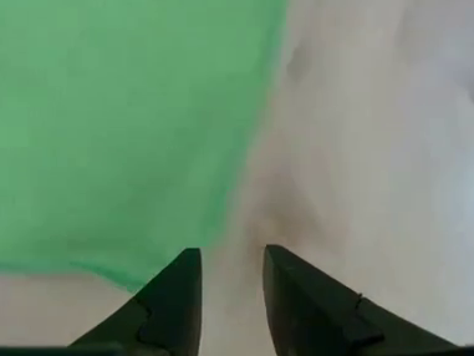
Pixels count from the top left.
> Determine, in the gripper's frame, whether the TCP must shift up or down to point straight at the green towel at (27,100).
Go up.
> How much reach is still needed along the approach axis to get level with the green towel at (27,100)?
About 6.2 cm along the axis.
